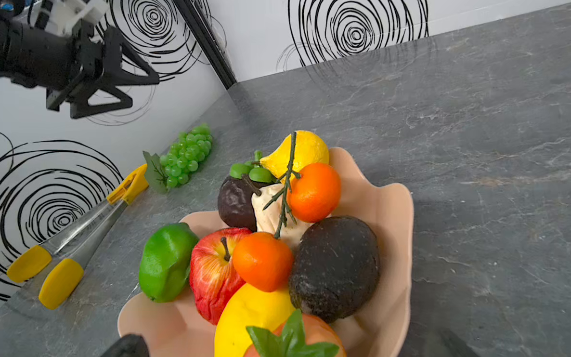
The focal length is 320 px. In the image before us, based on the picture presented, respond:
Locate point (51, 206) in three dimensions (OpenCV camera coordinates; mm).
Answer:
(-494, 55, 687)

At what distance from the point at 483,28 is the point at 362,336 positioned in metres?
0.48

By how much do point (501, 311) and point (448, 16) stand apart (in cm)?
50.5

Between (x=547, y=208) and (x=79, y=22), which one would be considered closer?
(x=547, y=208)

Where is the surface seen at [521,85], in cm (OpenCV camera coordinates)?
(25.9, -9.6, 35.0)

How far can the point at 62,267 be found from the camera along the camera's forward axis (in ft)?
1.58

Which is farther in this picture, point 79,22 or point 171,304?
point 79,22

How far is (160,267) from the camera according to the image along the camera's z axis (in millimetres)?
280

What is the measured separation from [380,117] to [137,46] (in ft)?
2.15

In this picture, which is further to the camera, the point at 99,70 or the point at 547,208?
the point at 99,70

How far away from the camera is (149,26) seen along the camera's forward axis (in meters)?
0.81

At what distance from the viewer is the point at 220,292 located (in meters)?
0.26

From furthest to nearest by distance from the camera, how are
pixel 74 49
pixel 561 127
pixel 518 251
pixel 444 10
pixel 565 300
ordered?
pixel 444 10, pixel 74 49, pixel 561 127, pixel 518 251, pixel 565 300

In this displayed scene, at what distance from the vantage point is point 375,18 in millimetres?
627

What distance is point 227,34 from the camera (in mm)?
893

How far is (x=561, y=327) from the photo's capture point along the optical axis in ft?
0.63

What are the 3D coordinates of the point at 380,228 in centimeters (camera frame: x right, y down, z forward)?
(7.2, 3.5, 25.0)

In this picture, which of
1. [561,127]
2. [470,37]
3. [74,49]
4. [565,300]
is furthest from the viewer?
[470,37]

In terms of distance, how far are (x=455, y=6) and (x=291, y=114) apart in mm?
327

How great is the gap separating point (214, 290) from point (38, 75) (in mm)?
285

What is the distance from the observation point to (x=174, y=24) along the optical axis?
0.86m

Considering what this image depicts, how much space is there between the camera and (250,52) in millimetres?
884

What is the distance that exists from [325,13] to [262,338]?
672mm
